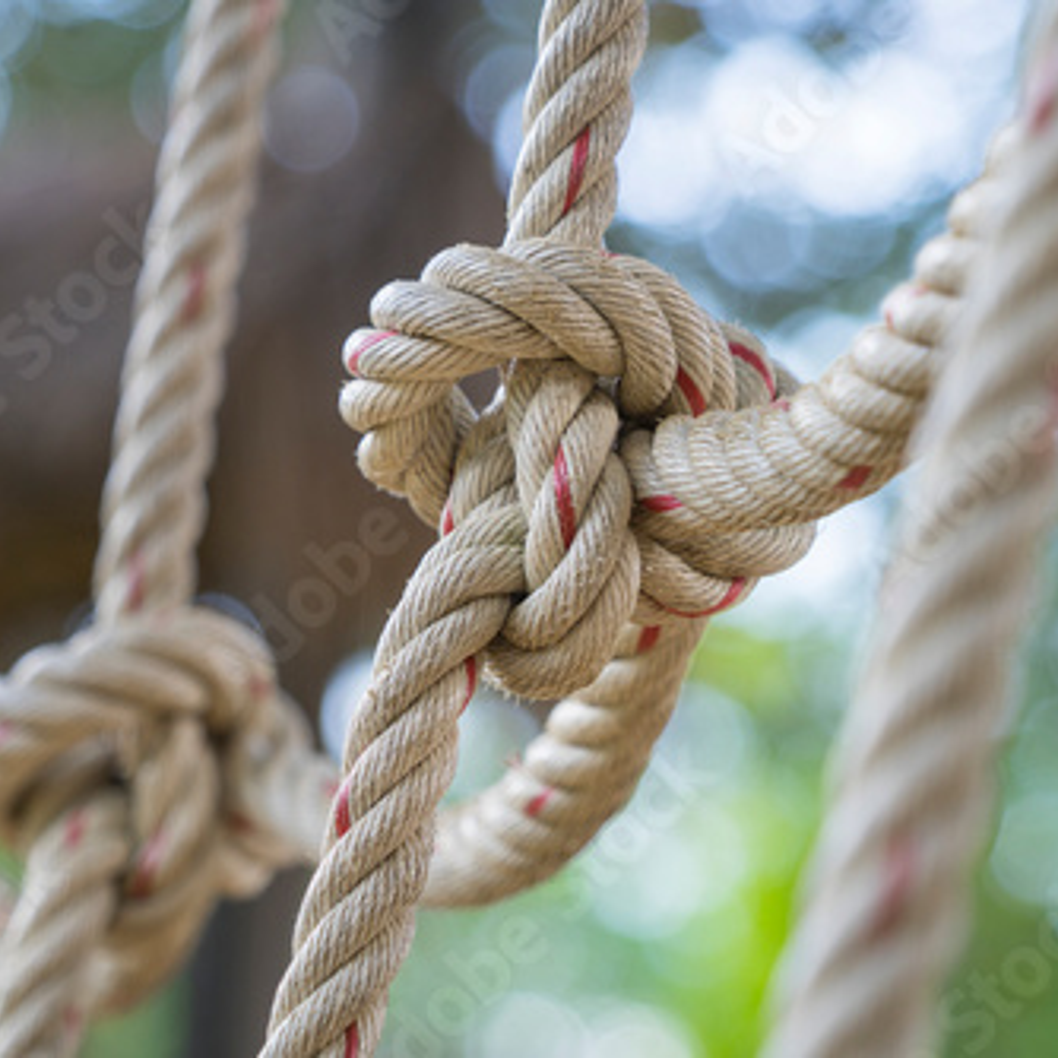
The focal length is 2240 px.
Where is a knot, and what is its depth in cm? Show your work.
Position in the image: (565, 441)
Edge pixels: (432, 261), (695, 619)
Span in the image = sqrt((695 - 432)**2 + (619 - 261)**2) = 444 px
Real span ~ 8.5 cm
Distance from the camera = focal length * real span / span in the image = 2240 * 8.5 / 444 = 42.9 cm
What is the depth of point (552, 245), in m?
0.43
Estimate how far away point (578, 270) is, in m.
0.42
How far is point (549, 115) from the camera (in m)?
0.43
